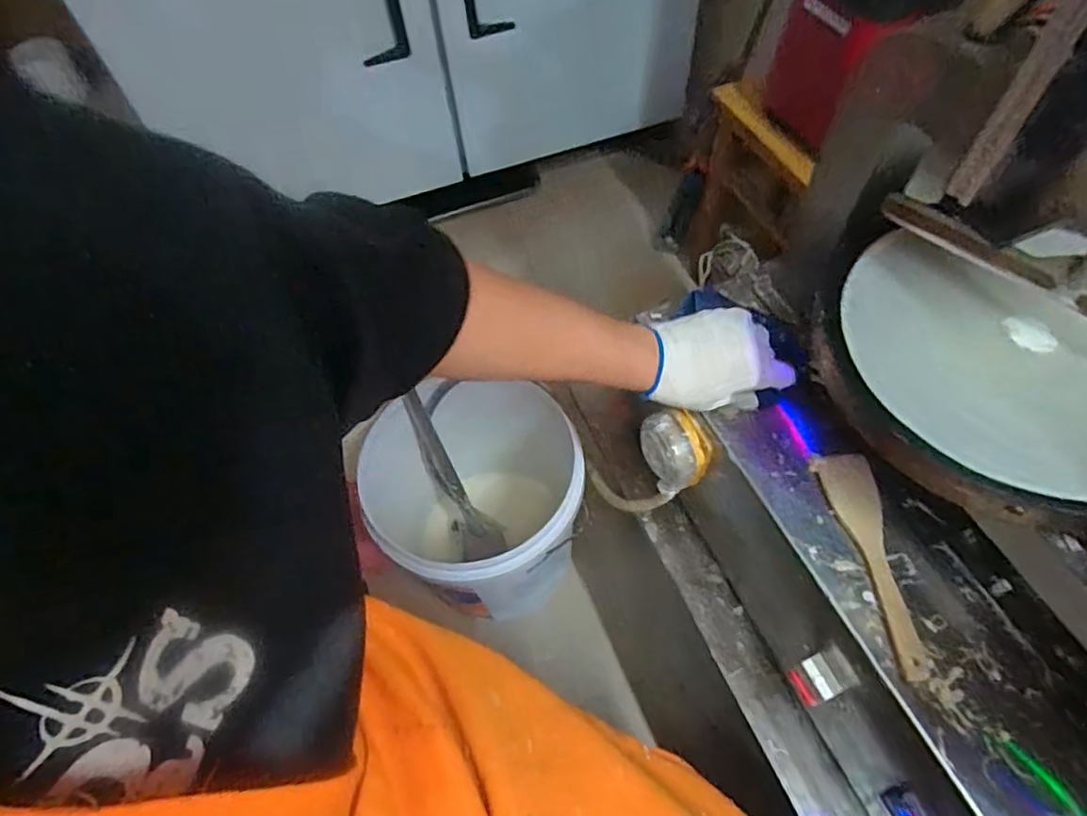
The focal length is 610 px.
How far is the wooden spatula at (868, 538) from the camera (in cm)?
54.8
